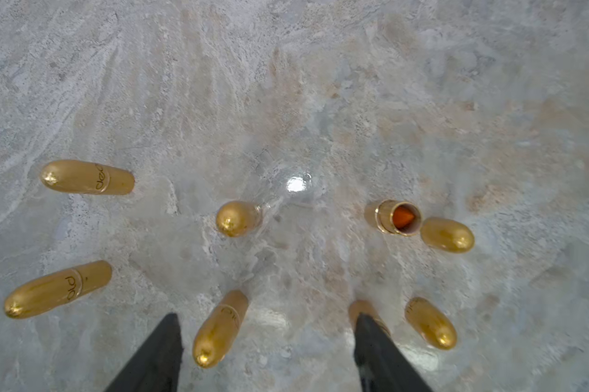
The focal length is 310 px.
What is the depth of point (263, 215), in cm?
22.5
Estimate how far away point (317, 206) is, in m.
0.22
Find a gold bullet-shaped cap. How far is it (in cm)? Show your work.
Pixel: (57, 288)
Edge pixels: (4, 308), (111, 269)
Size in the image = √((111 - 4)² + (308 - 269)²) = 114 px
Physical size ≈ 7.0 cm
Distance from the camera = focal length · physical size / size in the image = 310 · 7.0 / 114 = 19.0 cm
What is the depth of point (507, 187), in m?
0.21
